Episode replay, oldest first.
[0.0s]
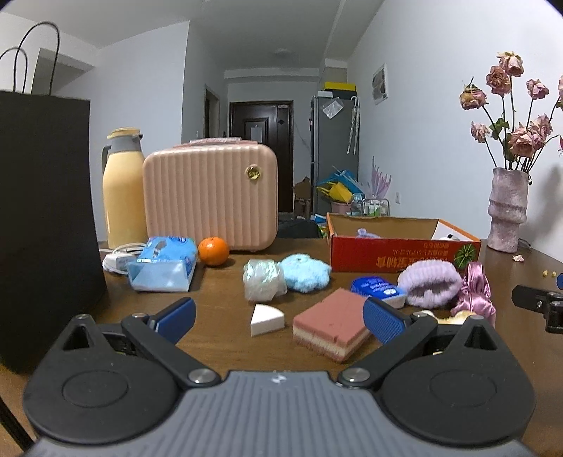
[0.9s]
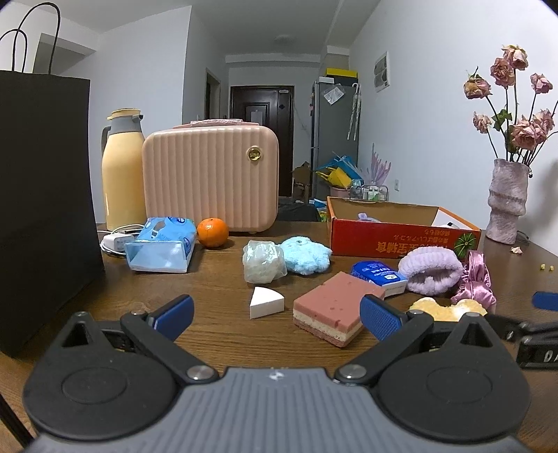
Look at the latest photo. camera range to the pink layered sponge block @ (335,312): 26 cm
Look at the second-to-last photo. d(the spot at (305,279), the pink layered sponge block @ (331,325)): 14 cm
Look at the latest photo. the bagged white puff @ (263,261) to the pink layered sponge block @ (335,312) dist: 13 cm
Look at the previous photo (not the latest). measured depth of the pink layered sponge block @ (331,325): 26 cm
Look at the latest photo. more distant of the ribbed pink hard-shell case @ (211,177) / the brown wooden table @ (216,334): The ribbed pink hard-shell case
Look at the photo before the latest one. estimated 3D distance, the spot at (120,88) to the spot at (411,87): 301 cm
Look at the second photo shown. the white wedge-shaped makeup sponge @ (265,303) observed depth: 29 cm
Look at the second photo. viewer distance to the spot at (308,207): 133 cm
